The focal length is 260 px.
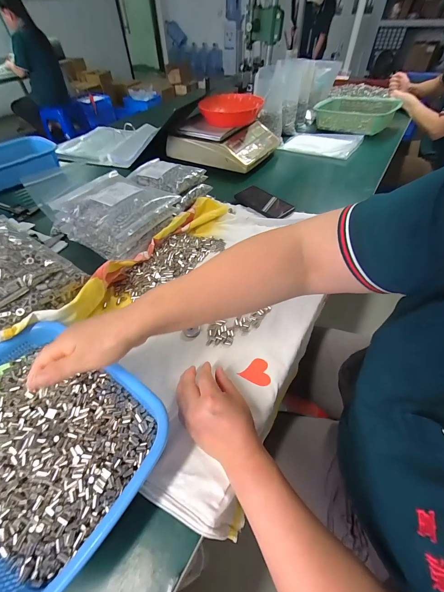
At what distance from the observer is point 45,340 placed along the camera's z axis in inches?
15.57

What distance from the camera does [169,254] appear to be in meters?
0.591

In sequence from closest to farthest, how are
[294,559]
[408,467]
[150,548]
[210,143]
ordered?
[408,467] < [294,559] < [150,548] < [210,143]

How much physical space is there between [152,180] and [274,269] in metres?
0.496

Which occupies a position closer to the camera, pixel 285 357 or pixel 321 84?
pixel 285 357

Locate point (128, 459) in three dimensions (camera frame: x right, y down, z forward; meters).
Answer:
(-0.105, 0.184, 0.286)

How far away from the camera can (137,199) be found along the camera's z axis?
56.0cm

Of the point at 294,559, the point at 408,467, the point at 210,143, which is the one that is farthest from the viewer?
the point at 210,143

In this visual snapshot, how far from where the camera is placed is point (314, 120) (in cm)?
114.1

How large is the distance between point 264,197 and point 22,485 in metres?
0.773

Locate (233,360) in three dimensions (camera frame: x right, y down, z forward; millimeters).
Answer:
(18, 102, 413)

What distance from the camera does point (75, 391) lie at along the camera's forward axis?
13.10 inches

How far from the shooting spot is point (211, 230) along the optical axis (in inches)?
25.70

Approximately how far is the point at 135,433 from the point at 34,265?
0.294 metres

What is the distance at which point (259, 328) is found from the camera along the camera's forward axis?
446 millimetres

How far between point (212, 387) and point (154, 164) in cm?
62.6

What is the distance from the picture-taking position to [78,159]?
986mm

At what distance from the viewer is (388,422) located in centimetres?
24.2

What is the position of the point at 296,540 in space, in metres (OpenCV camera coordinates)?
(0.069, 0.225, 0.236)

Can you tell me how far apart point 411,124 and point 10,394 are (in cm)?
152.5

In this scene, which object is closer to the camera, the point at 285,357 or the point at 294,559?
the point at 294,559

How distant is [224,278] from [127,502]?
235mm

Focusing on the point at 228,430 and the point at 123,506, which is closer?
the point at 123,506
